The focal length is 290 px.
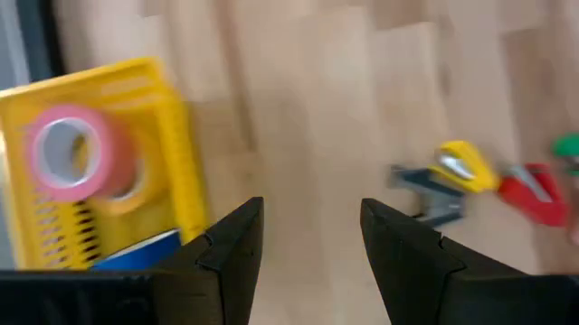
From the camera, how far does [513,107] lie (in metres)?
0.19

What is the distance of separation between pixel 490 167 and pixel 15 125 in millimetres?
311

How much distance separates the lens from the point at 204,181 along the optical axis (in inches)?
8.64

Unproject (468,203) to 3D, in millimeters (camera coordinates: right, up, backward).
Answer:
(121, -26, -199)

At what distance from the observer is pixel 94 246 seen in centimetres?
22.2

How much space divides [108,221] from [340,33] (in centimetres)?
22.4

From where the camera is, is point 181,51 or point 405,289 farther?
point 181,51

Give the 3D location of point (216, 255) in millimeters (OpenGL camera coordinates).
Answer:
(-17, -20, -65)

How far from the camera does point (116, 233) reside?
225 millimetres

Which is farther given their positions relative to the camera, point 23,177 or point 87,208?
point 87,208

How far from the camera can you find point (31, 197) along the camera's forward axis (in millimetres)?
185

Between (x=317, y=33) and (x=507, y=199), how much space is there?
0.17m

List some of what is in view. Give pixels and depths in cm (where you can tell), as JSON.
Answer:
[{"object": "grey-and-yellow stapler remover", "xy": [476, 174], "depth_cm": 18.4}, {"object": "pink tape roll", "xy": [67, 148], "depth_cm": 17.8}, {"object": "yellow basket", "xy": [172, 171]}]

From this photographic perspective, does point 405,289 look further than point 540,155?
No

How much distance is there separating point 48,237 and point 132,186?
2.47 inches

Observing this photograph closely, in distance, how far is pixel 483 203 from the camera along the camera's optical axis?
0.650 ft

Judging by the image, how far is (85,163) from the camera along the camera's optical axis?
18.3 cm

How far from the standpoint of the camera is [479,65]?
196 millimetres
